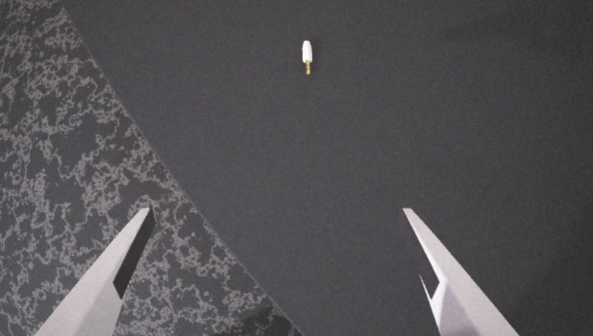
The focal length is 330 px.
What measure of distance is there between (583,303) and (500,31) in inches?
14.32

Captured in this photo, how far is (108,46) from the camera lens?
26.5 centimetres

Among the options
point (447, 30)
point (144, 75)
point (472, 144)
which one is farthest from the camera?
point (447, 30)

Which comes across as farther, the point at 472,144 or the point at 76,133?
the point at 76,133

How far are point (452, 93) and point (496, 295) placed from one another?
207 mm

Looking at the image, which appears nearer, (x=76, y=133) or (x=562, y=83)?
(x=562, y=83)

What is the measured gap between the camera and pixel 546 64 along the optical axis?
1.113ft

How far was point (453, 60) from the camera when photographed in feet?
1.023

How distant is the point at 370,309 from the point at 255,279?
3.86 inches

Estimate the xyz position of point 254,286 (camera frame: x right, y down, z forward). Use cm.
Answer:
(-11.4, 32.9, 86.4)

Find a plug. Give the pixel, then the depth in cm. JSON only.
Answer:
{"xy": [307, 55], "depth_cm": 27.9}

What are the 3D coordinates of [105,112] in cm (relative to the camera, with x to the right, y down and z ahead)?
(-60.2, -17.4, 90.3)

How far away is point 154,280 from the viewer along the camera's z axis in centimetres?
82.8

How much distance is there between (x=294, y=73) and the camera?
283mm

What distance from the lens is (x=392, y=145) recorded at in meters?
0.281

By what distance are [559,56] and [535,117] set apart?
0.477ft

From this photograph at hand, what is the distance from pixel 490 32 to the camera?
33.2cm

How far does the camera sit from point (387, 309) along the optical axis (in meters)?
0.251
